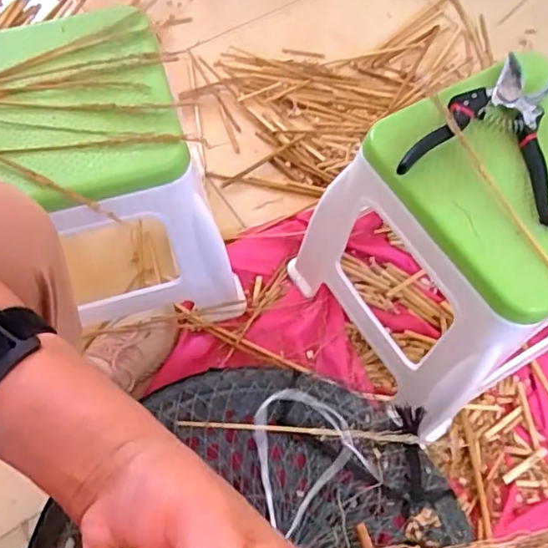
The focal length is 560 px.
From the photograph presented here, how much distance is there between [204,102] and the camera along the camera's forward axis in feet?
3.210

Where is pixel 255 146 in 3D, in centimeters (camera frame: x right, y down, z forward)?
(-3.2, -21.7, 94.3)

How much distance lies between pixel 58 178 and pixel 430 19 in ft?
2.765

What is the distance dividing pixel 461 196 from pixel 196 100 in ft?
2.012

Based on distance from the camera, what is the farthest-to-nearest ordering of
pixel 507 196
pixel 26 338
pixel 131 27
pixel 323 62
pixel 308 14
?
1. pixel 308 14
2. pixel 323 62
3. pixel 131 27
4. pixel 507 196
5. pixel 26 338

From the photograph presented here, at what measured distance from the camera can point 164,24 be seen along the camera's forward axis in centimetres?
105.3

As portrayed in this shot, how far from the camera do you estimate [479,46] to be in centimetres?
105.9

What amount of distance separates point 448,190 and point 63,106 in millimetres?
387

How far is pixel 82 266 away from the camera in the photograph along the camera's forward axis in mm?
935

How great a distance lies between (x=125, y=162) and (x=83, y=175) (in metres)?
0.042

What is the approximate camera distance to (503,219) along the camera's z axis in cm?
49.9

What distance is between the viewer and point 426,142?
52.6 centimetres

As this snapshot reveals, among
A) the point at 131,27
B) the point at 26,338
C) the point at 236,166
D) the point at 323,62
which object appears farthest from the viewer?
the point at 323,62

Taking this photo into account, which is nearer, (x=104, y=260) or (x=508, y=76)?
(x=508, y=76)

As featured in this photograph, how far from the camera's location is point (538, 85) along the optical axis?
1.828 ft

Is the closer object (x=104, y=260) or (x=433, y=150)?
(x=433, y=150)

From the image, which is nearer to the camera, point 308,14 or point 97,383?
point 97,383

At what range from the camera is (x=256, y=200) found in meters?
0.904

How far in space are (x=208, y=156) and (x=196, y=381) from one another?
1.643ft

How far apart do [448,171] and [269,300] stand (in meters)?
0.365

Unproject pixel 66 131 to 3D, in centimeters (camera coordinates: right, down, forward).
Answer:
(-20.7, -14.2, 54.5)

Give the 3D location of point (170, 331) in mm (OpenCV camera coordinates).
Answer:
(-143, 78, 764)

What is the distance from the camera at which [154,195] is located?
546 millimetres
